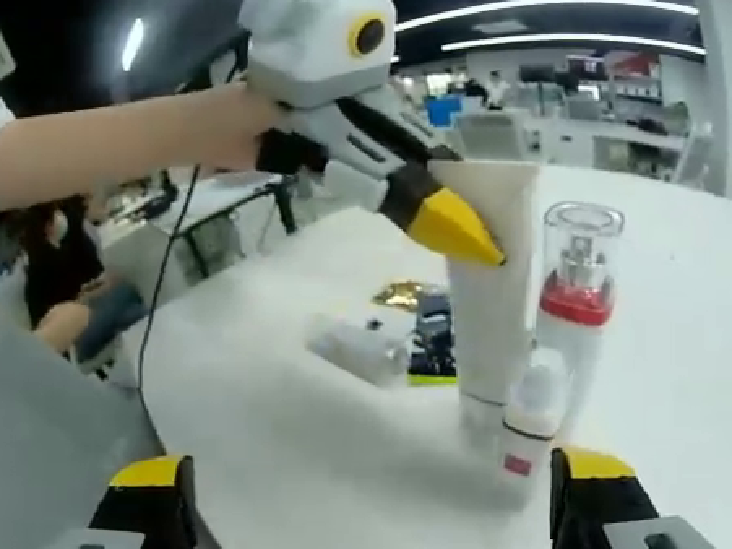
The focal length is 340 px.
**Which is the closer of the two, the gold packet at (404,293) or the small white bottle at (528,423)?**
the small white bottle

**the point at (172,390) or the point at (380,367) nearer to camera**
the point at (380,367)

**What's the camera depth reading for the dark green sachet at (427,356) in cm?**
31.6 cm

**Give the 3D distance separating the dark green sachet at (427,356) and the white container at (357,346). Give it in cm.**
6.7 cm

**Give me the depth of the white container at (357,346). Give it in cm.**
31.8 cm

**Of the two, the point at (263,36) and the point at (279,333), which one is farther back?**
the point at (279,333)

